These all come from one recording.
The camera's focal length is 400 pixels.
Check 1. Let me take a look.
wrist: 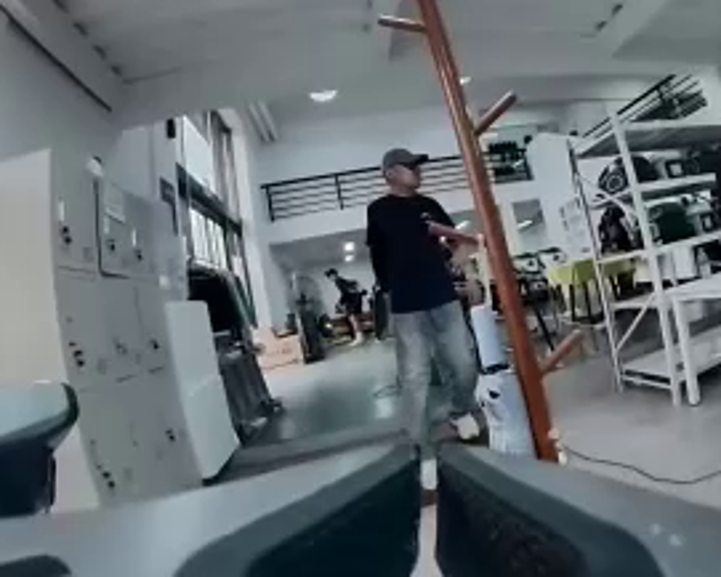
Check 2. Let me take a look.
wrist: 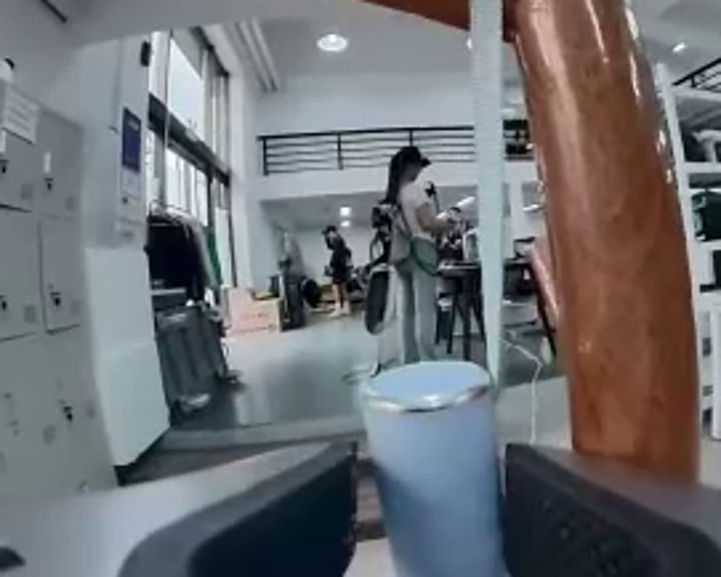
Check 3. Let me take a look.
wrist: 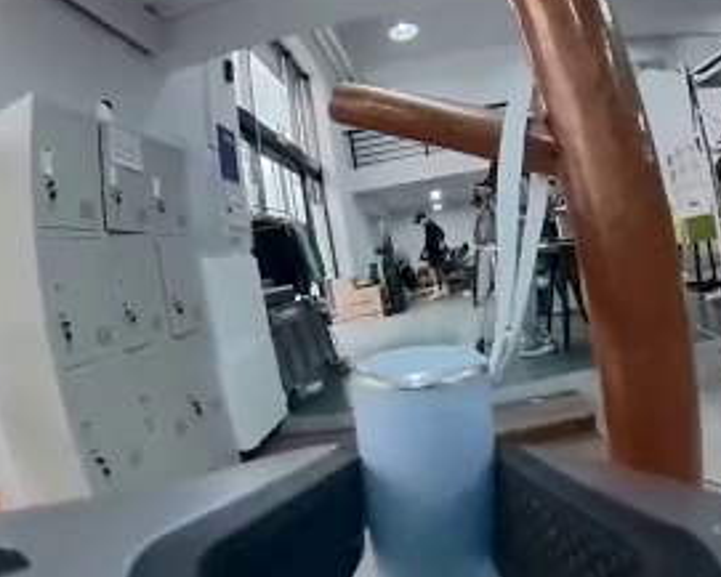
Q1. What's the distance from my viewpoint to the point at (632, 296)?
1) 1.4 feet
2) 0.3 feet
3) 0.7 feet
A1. 2) 0.3 feet

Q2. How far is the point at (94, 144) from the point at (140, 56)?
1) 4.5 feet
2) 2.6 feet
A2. 1) 4.5 feet

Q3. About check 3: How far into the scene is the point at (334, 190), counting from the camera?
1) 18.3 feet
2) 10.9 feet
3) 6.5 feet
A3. 1) 18.3 feet

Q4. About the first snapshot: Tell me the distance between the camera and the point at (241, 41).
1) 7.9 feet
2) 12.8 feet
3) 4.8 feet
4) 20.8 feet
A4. 1) 7.9 feet

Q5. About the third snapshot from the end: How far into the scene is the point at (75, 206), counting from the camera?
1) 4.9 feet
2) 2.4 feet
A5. 1) 4.9 feet

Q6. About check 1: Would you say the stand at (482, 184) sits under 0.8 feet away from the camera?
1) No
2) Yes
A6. 1) No

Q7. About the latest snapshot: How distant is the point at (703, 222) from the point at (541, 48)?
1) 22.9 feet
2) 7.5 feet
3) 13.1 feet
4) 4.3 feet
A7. 3) 13.1 feet

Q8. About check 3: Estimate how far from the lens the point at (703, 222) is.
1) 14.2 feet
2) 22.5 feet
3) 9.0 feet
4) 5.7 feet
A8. 3) 9.0 feet

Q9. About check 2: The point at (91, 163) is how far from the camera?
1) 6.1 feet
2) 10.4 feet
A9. 1) 6.1 feet

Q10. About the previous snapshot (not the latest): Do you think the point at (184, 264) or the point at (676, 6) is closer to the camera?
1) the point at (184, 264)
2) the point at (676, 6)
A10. 2) the point at (676, 6)

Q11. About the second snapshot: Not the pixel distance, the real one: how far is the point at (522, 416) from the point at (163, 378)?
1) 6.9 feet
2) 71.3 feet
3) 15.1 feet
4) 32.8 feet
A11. 1) 6.9 feet

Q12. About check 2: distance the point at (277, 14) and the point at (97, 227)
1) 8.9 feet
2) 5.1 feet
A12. 2) 5.1 feet

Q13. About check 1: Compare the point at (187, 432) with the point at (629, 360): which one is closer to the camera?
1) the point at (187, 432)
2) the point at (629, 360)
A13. 1) the point at (187, 432)

